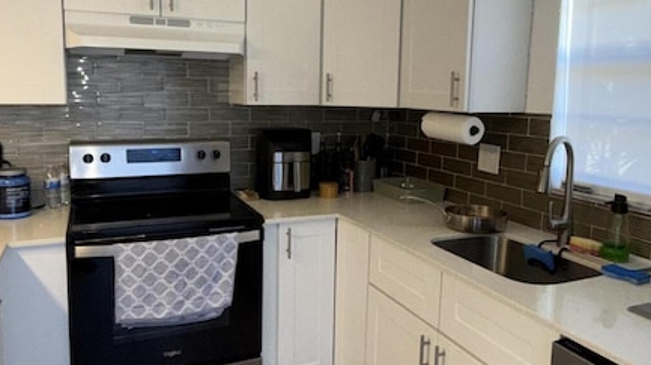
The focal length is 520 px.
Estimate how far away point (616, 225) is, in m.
1.723
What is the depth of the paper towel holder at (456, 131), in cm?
216.7
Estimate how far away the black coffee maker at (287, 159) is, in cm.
258.2
